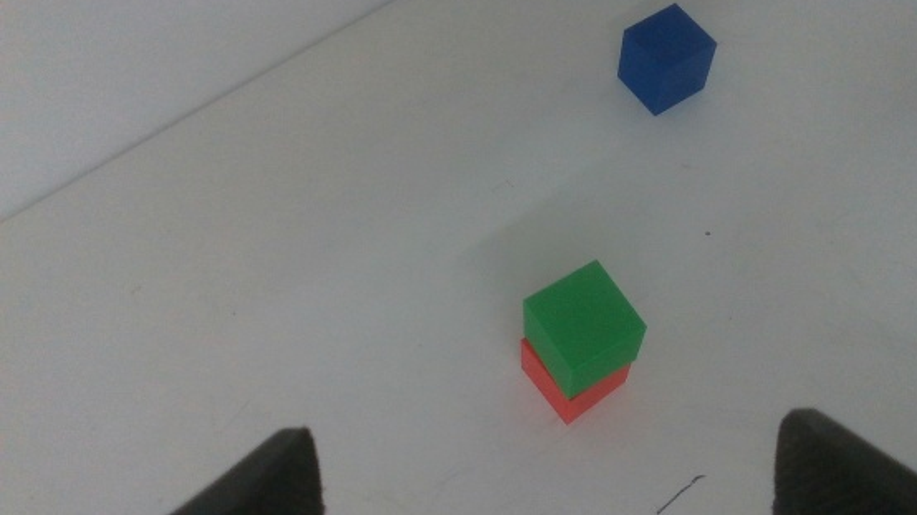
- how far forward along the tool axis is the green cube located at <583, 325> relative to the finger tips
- Approximately 26.6 centimeters.
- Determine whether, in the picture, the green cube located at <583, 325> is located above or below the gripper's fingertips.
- Above.
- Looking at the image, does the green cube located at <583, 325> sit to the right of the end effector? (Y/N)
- Y.
